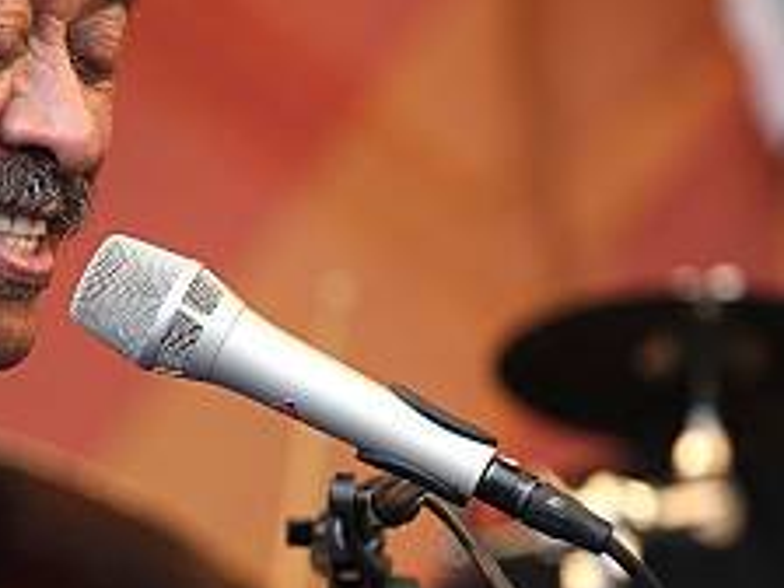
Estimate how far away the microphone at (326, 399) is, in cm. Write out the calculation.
Edge pixels: (79, 275), (625, 547)
Actual size across the view ≈ 21.3 cm
Size in the image = √((625 - 79)² + (547 - 275)²) = 610 px
Focal length ≈ 12530 px
Depth = focal length × actual size / size in the image = 12530 × 21.3 / 610 = 437.5 cm
